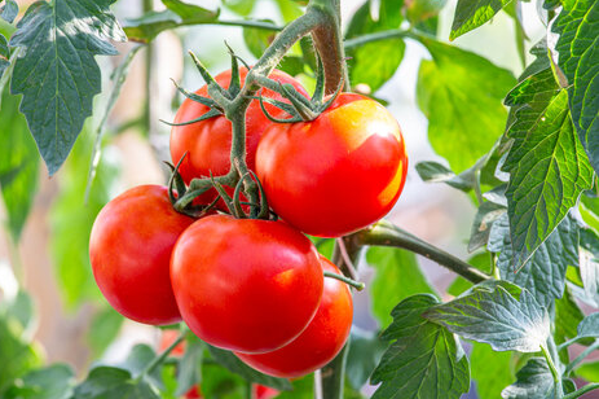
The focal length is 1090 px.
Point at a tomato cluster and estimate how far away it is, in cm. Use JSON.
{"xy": [254, 254], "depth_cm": 47.5}
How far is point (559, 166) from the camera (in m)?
0.48
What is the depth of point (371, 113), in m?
0.48
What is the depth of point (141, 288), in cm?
52.0
